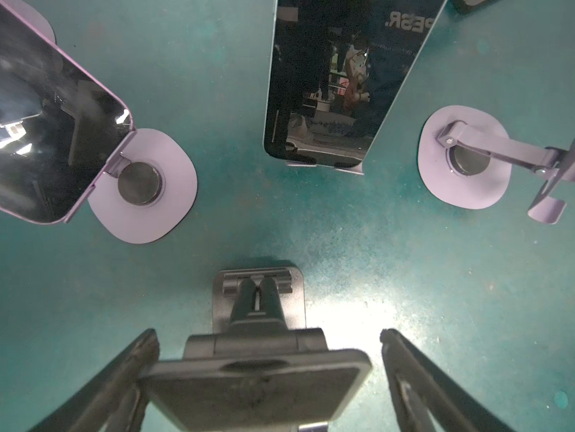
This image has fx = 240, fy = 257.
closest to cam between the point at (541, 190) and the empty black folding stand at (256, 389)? the empty black folding stand at (256, 389)
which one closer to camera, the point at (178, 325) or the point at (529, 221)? the point at (178, 325)
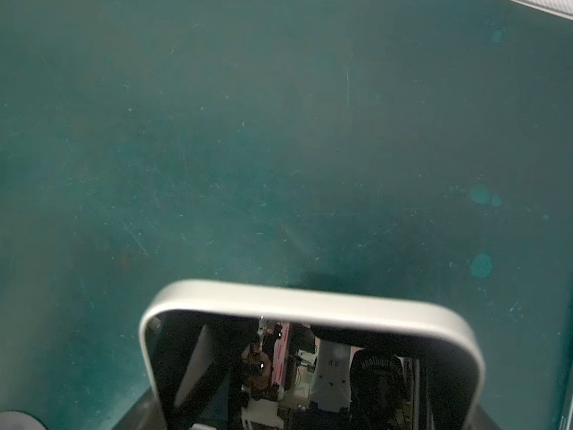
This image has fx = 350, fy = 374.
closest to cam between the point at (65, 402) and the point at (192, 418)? the point at (192, 418)
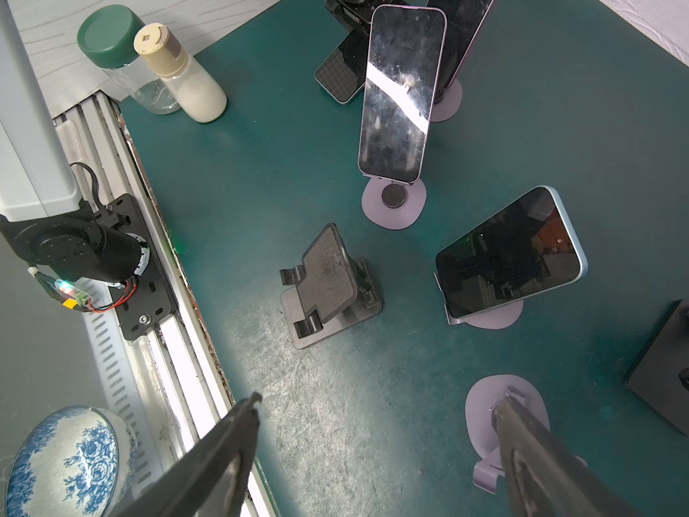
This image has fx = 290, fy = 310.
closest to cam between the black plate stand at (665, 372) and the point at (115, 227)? the black plate stand at (665, 372)
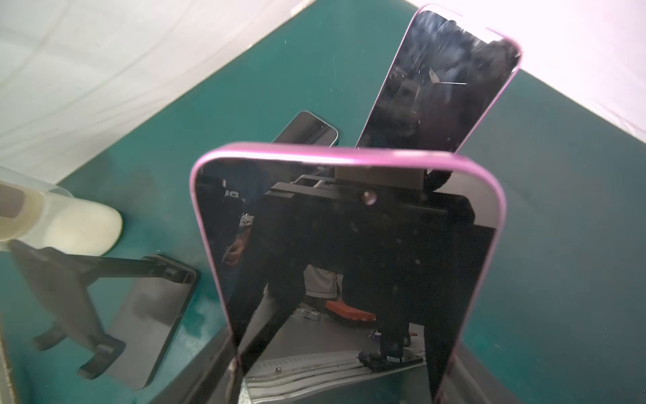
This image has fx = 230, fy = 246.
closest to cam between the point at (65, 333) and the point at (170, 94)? the point at (65, 333)
